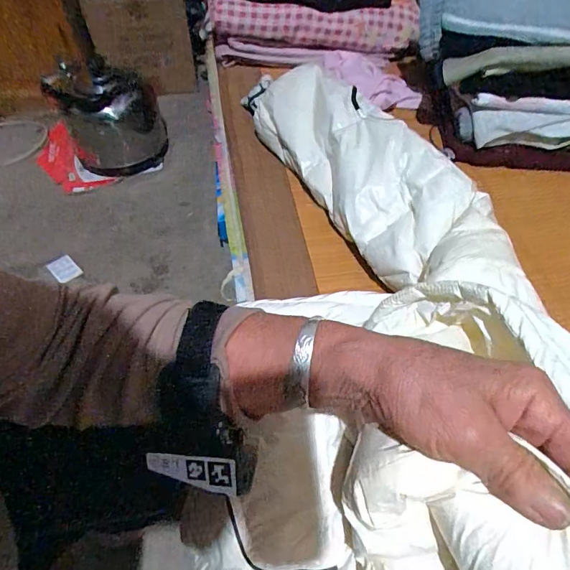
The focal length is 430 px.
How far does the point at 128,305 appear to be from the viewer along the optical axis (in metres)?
0.270

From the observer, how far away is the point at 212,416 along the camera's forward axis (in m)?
0.260

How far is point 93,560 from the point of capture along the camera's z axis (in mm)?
602

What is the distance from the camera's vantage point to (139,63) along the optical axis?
124.3 centimetres

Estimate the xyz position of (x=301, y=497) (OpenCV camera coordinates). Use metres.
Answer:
(0.012, 0.163, 0.328)

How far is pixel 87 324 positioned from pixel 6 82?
1.162m

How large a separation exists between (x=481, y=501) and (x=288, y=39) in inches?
29.21

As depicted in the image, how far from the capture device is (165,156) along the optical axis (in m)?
1.110

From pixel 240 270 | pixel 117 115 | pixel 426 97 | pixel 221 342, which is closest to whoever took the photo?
pixel 221 342

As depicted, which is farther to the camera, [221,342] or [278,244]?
[278,244]

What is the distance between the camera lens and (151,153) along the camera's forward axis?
1104 mm

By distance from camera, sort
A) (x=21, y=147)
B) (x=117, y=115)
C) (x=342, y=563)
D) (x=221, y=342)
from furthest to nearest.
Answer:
1. (x=21, y=147)
2. (x=117, y=115)
3. (x=342, y=563)
4. (x=221, y=342)

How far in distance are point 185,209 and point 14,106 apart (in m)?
0.532

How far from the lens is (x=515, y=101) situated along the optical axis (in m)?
0.566

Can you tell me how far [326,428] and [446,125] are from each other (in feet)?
1.600

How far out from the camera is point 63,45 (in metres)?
1.003

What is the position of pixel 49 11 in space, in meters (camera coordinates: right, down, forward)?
(-0.533, -0.619, 0.966)

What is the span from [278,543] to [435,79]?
66.1cm

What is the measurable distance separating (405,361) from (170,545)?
590 mm

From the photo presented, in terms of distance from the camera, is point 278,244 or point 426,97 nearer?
point 278,244

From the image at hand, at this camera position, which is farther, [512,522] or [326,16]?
[326,16]

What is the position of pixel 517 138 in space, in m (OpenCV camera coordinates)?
(0.322, -0.202, 0.589)

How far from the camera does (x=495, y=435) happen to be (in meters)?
0.192
